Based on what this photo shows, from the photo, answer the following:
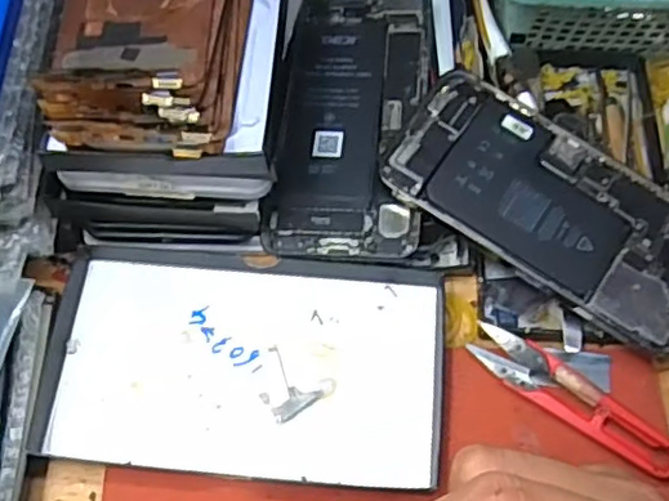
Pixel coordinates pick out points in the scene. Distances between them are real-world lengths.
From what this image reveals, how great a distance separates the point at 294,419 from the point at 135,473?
74mm

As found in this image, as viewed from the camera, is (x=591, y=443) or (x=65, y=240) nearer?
(x=591, y=443)

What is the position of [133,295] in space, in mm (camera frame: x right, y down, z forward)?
(-98, 22, 374)

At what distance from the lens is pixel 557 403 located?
347mm

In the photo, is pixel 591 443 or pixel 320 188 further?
pixel 320 188

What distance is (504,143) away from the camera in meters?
0.372

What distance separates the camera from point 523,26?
1.368 feet

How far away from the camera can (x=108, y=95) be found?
292 mm

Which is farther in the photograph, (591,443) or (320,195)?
(320,195)

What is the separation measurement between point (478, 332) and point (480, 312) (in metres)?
0.011

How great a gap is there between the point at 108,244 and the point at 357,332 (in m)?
0.131

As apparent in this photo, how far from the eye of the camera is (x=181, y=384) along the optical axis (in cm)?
35.5

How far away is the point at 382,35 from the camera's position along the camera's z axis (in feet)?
1.332

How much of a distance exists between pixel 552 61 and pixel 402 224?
0.150 metres

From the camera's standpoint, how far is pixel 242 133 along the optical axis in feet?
1.055

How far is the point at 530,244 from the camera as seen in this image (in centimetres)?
35.5

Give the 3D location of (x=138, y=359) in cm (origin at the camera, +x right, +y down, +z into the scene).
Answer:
(-9.3, 5.2, 36.1)

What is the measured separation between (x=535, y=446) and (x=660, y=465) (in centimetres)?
5.3

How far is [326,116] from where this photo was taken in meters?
0.390

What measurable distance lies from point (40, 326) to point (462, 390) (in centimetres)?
20.1

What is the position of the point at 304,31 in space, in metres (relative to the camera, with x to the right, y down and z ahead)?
(-0.016, -0.117, 0.408)
